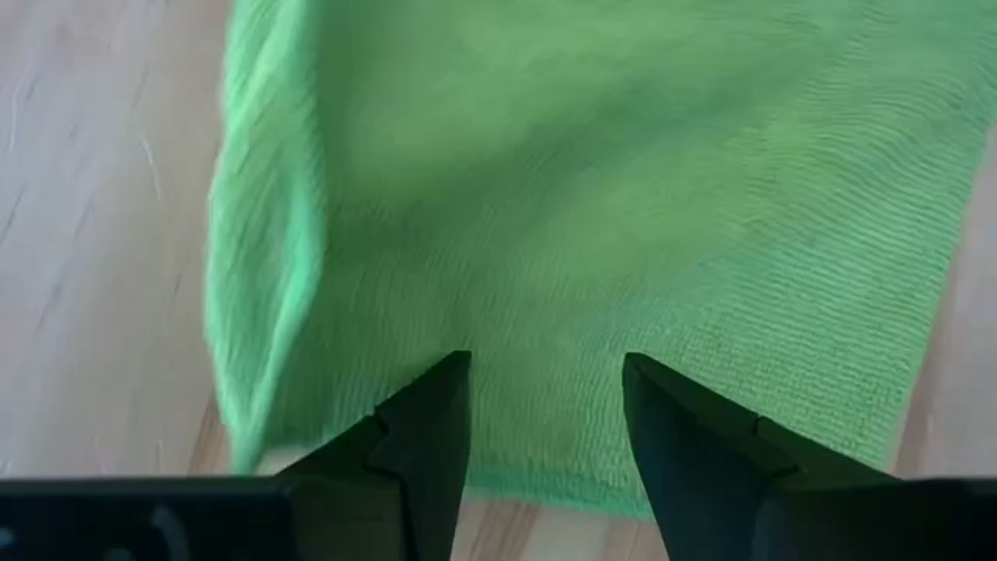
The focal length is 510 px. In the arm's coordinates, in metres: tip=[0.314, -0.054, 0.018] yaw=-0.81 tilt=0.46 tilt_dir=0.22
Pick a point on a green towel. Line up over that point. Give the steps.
Green towel: pixel (552, 184)
Spot straight below the gripper: (530, 365)
Gap right in the image ≈ 0.005 m
Gap up in the image ≈ 0.044 m
Image right, in the arm's axes = (cos(yaw), sin(yaw)) = (cos(-0.81), sin(-0.81)) = (0.689, -0.724)
Image up, in the arm's axes = (-sin(yaw), cos(yaw)) = (0.724, 0.689)
Move = gap right * image right + gap up * image up = 0.005 * (0.689, -0.724) + 0.044 * (0.724, 0.689) = (0.035, 0.027) m
New position = tip + move = (0.314, -0.054) + (0.035, 0.027) = (0.349, -0.027) m
Length of the move = sqrt(0.035^2 + 0.027^2) = 0.044 m
Lined up already (within 0.02 m)? 0.044 >= 0.02, so no
